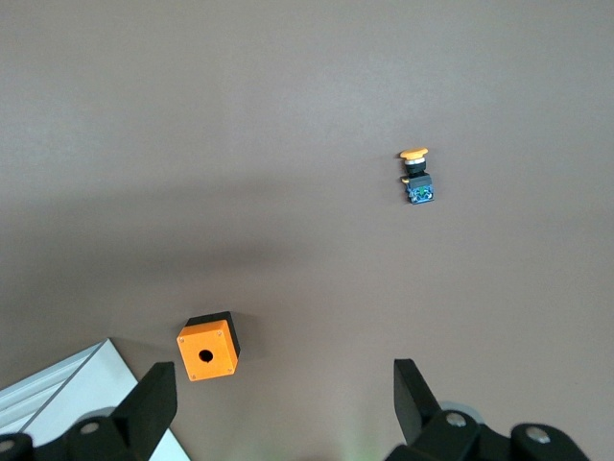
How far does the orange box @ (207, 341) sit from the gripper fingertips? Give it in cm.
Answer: approximately 43.0 cm
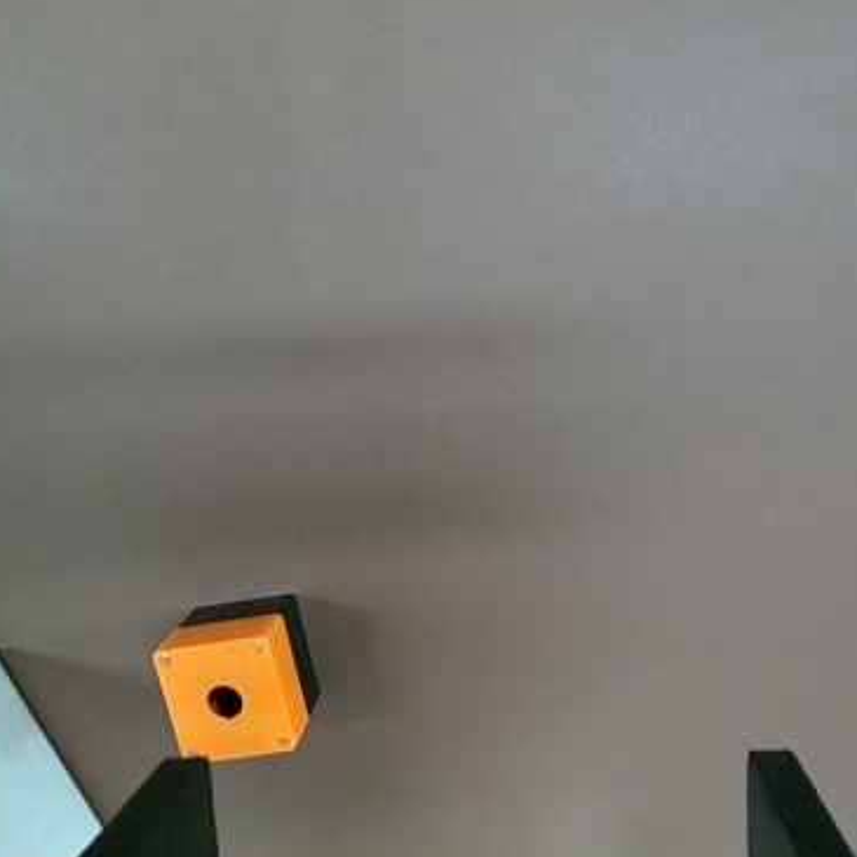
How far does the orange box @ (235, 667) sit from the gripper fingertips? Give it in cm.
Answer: approximately 41.9 cm
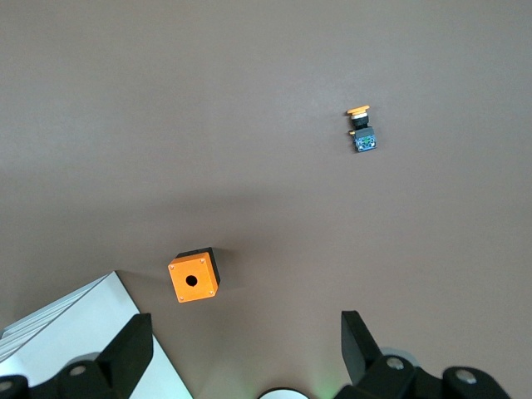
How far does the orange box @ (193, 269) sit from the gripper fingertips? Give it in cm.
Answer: approximately 44.8 cm
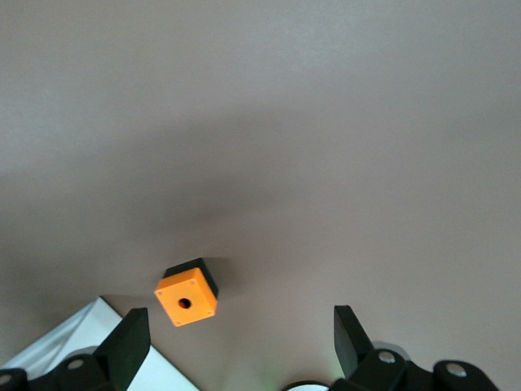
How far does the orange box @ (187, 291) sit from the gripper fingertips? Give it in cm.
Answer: approximately 36.3 cm
